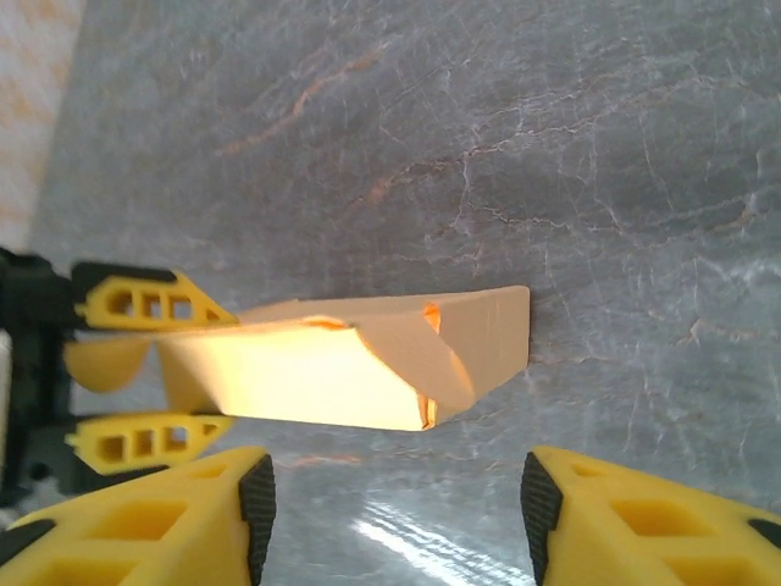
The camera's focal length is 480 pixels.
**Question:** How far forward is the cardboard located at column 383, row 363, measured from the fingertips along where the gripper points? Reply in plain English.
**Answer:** 38 millimetres or so.

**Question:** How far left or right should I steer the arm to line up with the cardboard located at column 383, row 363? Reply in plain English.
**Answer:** Roughly 4 millimetres left for the cardboard located at column 383, row 363.

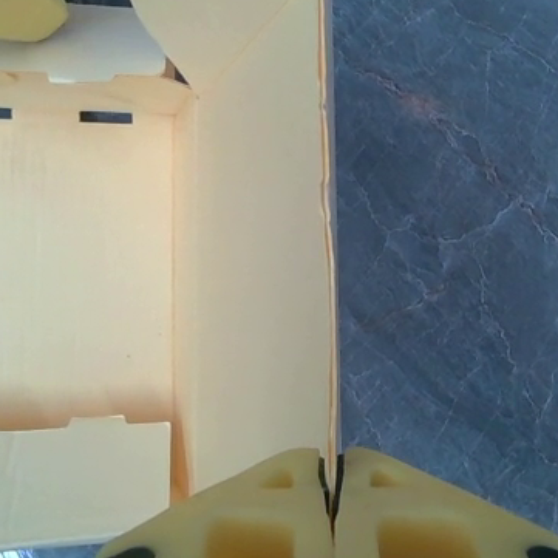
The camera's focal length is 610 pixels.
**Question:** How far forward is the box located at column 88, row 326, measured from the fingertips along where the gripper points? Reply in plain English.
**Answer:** 118 millimetres or so.

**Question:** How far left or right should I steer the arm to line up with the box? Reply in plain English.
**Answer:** Roughly 92 millimetres left for the box.

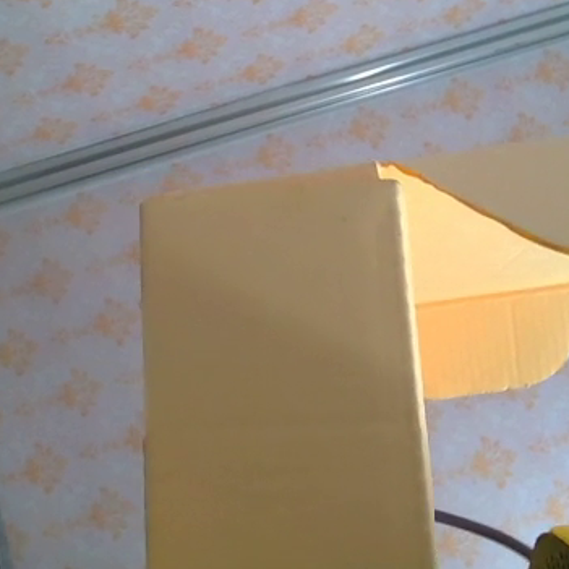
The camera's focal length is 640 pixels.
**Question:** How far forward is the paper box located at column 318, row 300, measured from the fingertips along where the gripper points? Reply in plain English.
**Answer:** 17 millimetres or so.

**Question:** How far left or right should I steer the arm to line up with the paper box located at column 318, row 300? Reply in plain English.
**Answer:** Roughly 8 millimetres right for the paper box located at column 318, row 300.

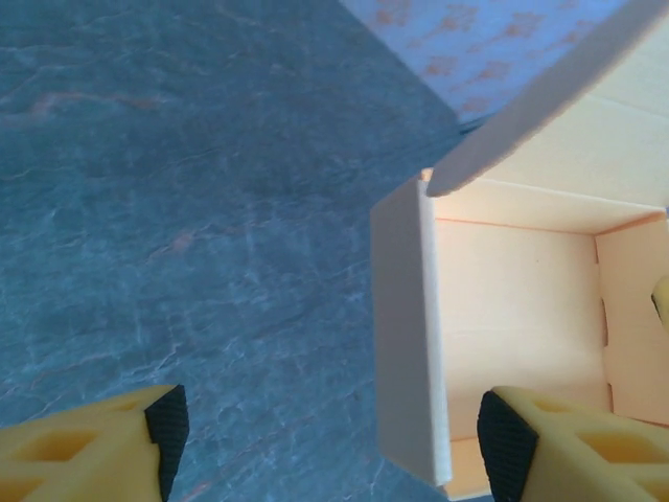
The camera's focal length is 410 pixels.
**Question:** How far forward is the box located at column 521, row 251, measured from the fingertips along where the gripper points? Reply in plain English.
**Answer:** 124 millimetres or so.

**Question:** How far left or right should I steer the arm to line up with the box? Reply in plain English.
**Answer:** Roughly 96 millimetres right for the box.

